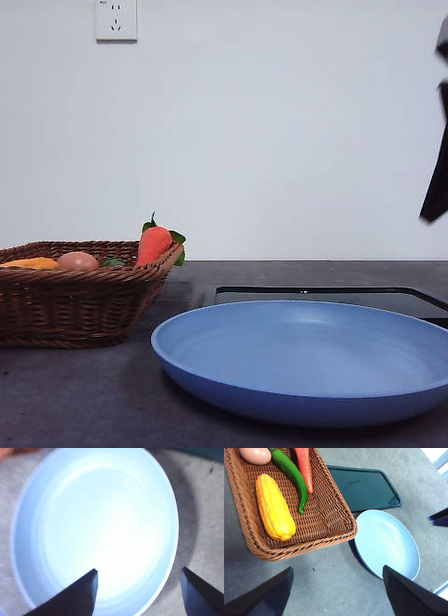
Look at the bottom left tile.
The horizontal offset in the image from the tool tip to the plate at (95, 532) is 5cm left.
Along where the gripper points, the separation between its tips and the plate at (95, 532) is 13cm.
